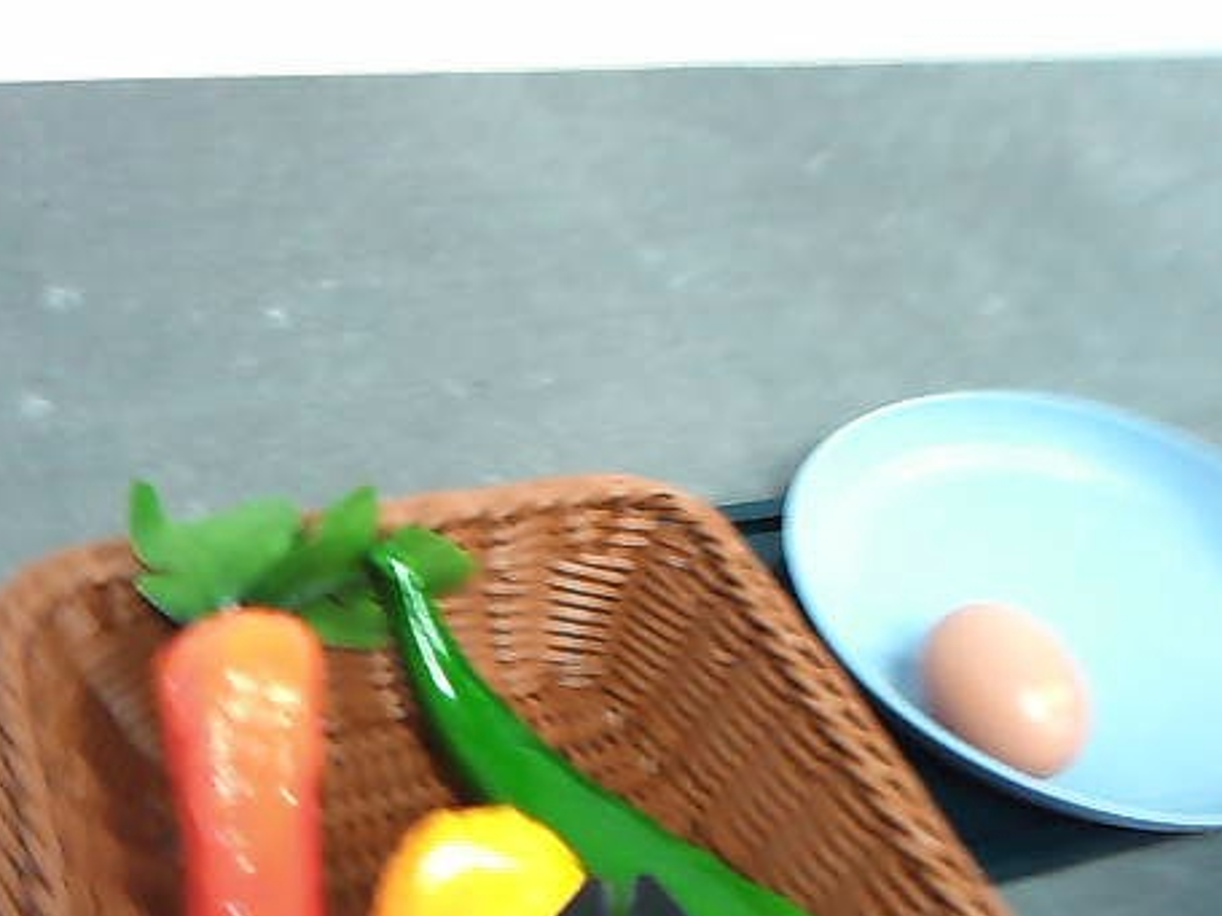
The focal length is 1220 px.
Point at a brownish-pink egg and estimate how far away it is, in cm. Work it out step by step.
Location: (1005, 683)
Edge pixels: (930, 632), (1086, 737)
Size in the image = √((1086 − 930)² + (737 − 632)²) = 188 px
Actual size ≈ 5.5 cm
Distance from the camera = focal length × actual size / size in the image = 1220 × 5.5 / 188 = 35.7 cm
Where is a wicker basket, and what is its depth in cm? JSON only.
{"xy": [621, 616], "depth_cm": 36.3}
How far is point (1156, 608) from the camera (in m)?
0.45
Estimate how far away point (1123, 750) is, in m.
0.40
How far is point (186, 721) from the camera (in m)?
0.27
